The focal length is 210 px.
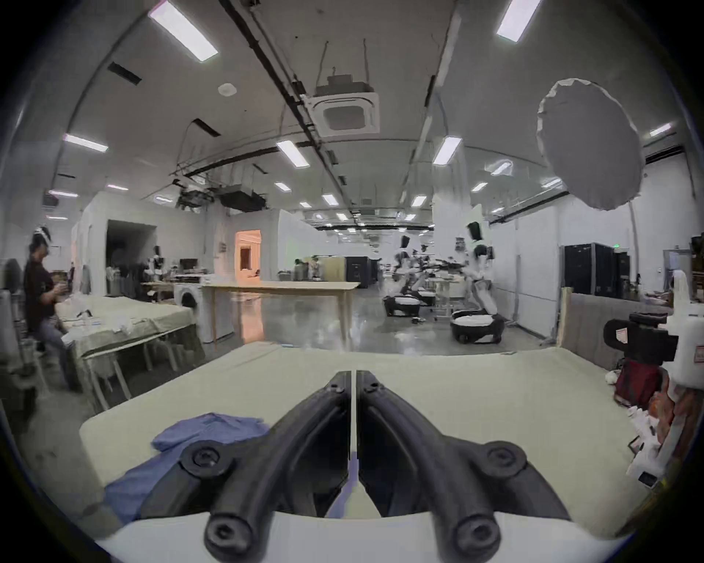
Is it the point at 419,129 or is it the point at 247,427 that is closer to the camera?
the point at 247,427

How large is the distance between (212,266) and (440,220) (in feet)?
25.544

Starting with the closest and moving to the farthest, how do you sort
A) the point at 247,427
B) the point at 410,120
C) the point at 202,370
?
the point at 247,427, the point at 202,370, the point at 410,120

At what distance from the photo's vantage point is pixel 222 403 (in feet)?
1.821

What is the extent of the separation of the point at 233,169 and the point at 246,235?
2.736 metres

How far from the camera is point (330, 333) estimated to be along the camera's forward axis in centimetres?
307.8

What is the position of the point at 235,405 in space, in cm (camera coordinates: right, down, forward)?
(-39.9, 42.3, 56.0)

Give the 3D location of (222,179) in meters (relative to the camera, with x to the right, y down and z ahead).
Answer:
(-4.752, -3.771, 6.085)

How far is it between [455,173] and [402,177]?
2.827 metres

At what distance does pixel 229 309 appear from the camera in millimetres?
2537

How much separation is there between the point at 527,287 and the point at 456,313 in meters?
1.317

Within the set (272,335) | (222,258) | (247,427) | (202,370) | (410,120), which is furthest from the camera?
(222,258)

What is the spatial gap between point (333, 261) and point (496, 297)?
5.887 metres

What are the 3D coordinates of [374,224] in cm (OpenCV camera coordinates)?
(90.1, -238.3, 841.9)

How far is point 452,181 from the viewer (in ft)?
17.699

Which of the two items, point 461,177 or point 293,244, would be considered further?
point 293,244

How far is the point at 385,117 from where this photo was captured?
14.863 ft

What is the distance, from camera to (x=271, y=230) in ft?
22.420

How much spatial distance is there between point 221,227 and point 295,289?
682.8cm

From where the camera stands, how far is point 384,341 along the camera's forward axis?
2693 millimetres

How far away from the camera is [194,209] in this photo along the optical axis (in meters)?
6.007

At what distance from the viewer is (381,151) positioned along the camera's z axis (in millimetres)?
6299

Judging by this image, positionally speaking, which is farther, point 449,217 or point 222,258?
point 222,258
